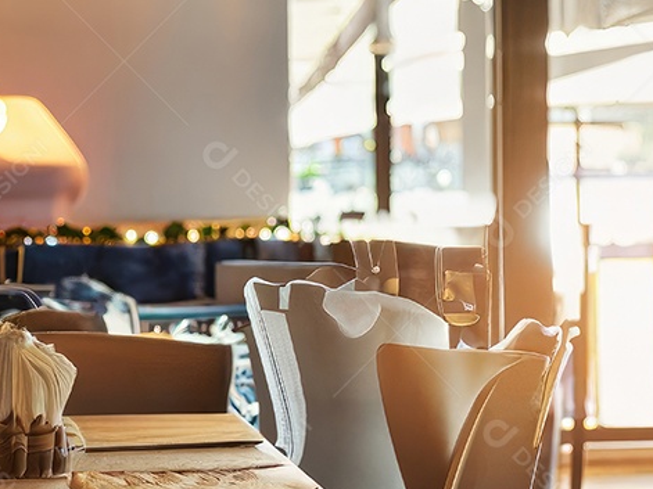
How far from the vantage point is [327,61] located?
26.5ft

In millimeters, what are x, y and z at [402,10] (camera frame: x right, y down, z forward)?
(386, -1177, 7469)

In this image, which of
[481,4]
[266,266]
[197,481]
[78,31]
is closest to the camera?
[197,481]

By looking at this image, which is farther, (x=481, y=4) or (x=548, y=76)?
(x=481, y=4)

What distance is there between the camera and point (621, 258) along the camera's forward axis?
7.00 metres

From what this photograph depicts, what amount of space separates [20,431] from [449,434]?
0.57m

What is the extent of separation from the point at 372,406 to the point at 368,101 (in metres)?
4.48

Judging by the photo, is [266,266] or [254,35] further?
[254,35]

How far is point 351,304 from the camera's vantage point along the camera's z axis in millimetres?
3210

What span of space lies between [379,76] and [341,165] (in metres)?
0.56

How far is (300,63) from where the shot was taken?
8.56m

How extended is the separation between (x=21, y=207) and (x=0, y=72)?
1.00 metres

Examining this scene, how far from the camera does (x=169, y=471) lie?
6.12 ft

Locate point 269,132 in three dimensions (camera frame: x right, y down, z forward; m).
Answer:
(-0.34, -0.67, 8.82)

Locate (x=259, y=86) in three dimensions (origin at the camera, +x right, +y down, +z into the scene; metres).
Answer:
(-0.39, -0.94, 8.84)

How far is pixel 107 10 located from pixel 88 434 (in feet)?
22.4

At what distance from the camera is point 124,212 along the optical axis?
28.9 feet

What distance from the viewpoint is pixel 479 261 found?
3156 mm

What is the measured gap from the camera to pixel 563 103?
23.6 ft

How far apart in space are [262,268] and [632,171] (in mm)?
4283

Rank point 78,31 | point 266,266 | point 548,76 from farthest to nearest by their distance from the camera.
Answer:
1. point 78,31
2. point 548,76
3. point 266,266

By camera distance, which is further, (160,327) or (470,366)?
(160,327)

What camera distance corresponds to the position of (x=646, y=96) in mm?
7088
